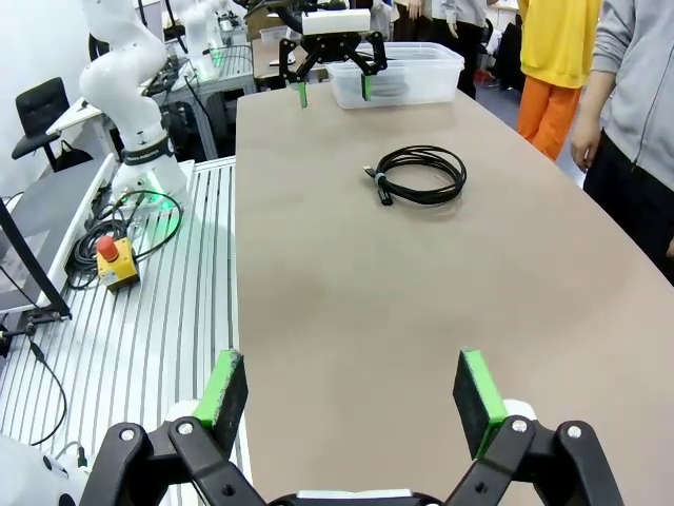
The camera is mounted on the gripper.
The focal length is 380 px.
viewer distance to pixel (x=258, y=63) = 1822 millimetres
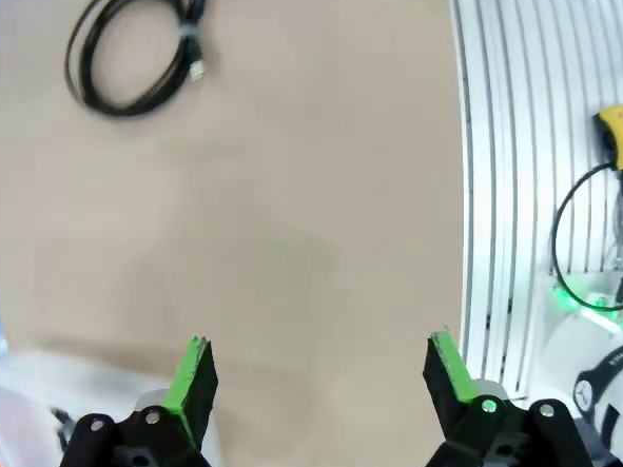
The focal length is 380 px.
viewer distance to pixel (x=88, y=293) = 375 millimetres
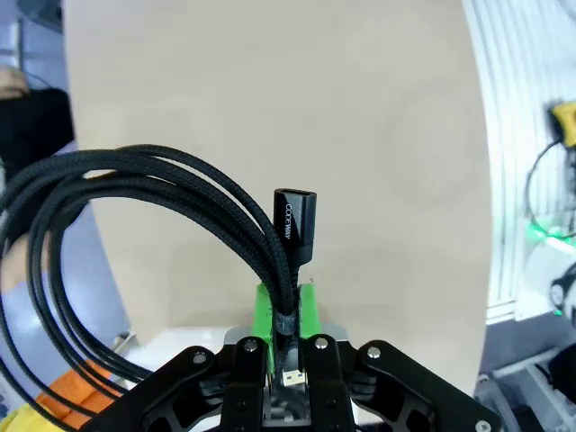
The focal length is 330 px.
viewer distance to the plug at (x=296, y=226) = 131 millimetres
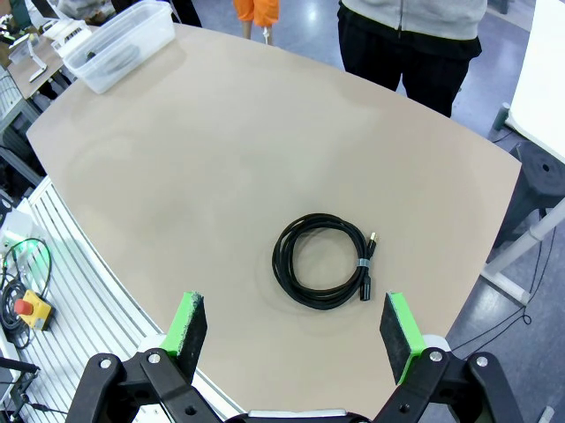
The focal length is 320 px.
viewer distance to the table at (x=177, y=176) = 562 millimetres
